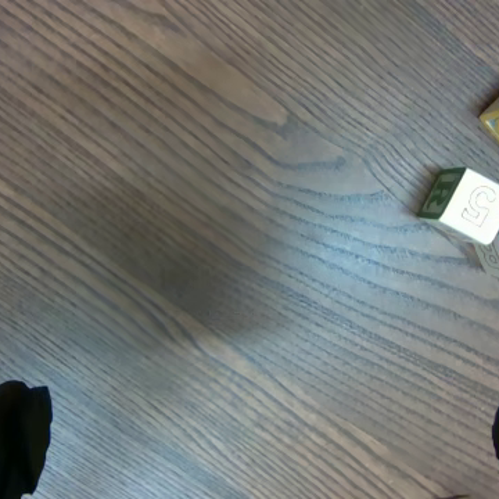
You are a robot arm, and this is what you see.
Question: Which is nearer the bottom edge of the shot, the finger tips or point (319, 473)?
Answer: Point (319, 473).

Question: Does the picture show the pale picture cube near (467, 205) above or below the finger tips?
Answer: Above.

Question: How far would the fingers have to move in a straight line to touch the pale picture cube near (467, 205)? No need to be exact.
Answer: Approximately 18 cm.

